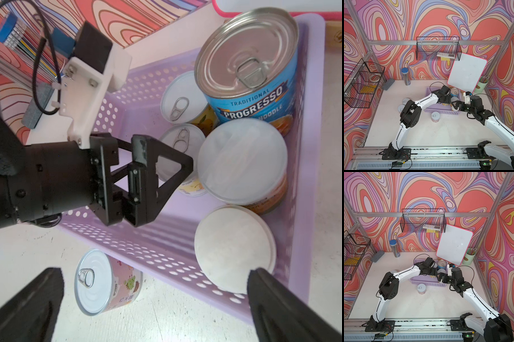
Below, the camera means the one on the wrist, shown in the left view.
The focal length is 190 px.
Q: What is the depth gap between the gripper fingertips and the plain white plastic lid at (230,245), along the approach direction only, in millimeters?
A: 60 mm
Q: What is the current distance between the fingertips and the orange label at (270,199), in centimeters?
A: 13.1 cm
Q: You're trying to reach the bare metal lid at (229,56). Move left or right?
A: Right
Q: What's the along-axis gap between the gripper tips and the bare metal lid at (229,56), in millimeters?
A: 147 mm
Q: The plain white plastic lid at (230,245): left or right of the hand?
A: Right
